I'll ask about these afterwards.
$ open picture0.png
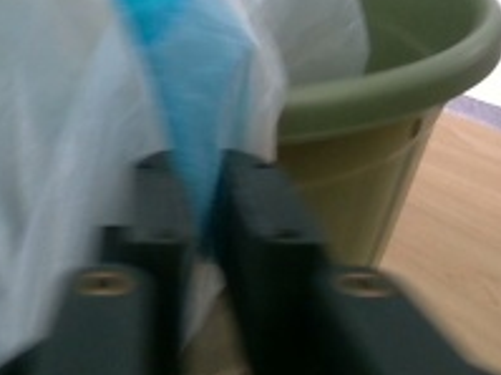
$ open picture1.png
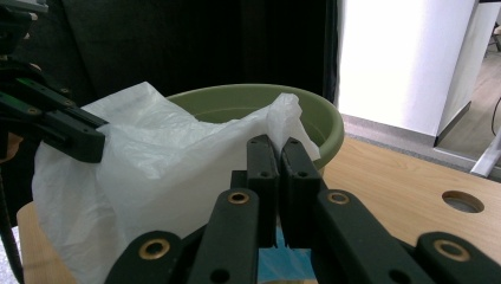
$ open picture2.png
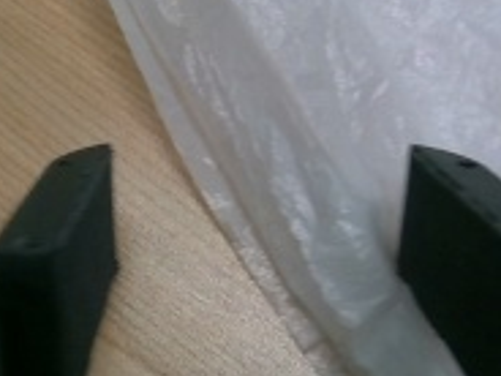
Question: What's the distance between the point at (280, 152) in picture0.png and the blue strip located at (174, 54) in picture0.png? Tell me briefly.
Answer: Best guess: 0.044 m.

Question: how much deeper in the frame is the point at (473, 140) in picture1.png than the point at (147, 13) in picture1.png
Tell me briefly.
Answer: By about 0.468 m.

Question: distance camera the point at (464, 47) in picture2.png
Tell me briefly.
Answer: It's 0.137 m away.

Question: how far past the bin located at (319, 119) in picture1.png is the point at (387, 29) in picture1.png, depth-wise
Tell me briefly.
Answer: I'd say 1.249 m.

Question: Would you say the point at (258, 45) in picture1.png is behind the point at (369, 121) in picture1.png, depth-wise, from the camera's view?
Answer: no

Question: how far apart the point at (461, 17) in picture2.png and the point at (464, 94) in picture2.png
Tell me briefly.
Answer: Estimated: 0.022 m.

